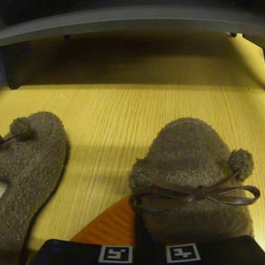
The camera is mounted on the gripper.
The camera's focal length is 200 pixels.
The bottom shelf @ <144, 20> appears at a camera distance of 0.18 m.
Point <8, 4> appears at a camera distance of 0.24 m.
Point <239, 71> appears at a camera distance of 0.30 m.
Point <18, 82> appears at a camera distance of 0.35 m.
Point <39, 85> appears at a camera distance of 0.34 m.
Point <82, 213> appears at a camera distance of 0.18 m.
